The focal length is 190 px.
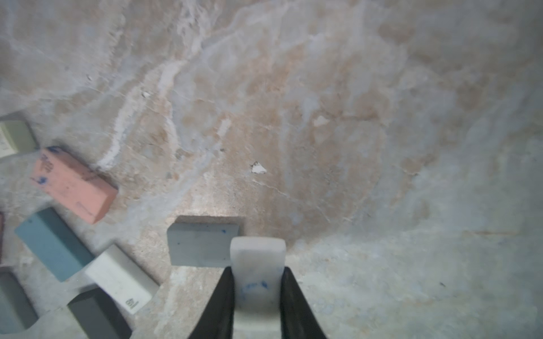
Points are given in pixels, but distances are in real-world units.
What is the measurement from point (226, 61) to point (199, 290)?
0.469 feet

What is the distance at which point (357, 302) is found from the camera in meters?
0.13

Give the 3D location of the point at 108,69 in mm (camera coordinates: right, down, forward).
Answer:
(-86, -53, 108)

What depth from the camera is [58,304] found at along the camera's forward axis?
0.15 metres

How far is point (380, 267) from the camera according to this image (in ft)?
0.41

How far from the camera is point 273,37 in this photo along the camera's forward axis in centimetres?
10.0

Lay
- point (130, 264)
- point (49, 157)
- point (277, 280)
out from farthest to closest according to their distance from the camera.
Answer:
point (130, 264), point (49, 157), point (277, 280)

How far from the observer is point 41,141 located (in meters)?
0.12

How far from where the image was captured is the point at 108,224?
0.427 feet

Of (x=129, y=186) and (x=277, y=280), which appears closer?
(x=277, y=280)

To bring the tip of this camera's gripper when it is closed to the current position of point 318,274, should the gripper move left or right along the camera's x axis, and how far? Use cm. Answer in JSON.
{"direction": "right", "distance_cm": 3.9}

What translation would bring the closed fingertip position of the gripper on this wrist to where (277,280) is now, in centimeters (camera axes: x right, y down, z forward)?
(0.8, -0.3, -0.8)

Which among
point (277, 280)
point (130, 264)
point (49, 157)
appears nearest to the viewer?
point (277, 280)

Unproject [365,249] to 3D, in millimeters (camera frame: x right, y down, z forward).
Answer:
(68, 48, 121)

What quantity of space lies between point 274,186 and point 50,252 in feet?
0.50

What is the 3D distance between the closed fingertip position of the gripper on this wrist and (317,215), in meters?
0.05

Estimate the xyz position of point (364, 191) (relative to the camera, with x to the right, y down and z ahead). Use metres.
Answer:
(0.063, 0.012, 0.113)

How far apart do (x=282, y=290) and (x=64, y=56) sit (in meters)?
0.16

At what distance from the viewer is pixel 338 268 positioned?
0.412ft

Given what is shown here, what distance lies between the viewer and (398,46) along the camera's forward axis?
98 mm

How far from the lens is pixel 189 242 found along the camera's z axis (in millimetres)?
117

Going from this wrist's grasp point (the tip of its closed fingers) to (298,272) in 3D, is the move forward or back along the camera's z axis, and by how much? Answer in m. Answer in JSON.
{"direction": "forward", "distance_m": 0.033}

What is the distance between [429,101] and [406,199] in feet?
0.17

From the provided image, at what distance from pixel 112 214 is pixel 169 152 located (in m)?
0.06

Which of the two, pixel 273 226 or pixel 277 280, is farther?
pixel 273 226

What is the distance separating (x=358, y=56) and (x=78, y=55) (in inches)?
6.08
